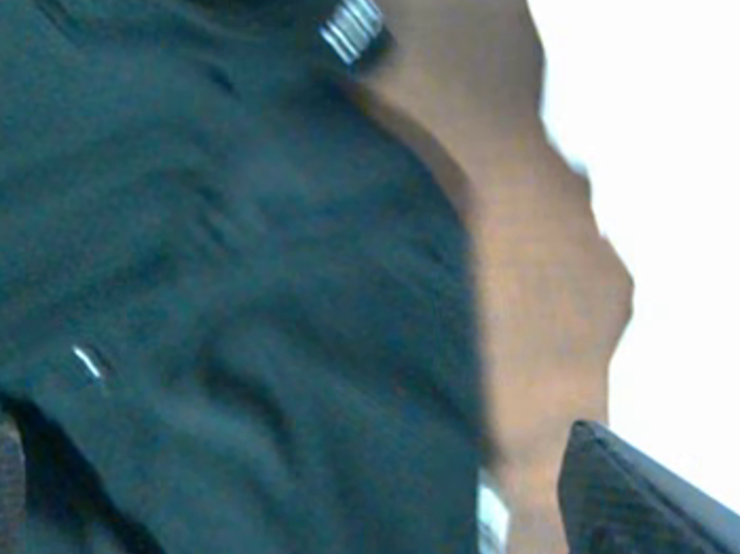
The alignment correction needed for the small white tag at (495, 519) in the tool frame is 3 inches to the right and 5 inches down.
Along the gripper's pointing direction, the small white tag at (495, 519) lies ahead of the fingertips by 5 inches.
